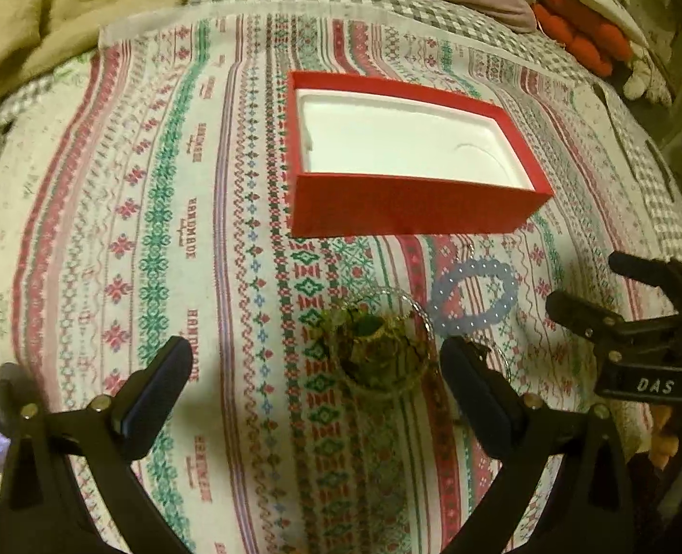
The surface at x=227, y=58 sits 24 cm from the camera.
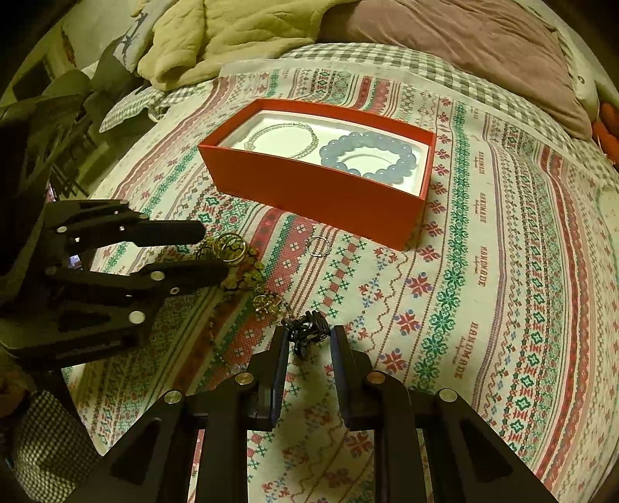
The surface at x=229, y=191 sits 21 cm from the camera.
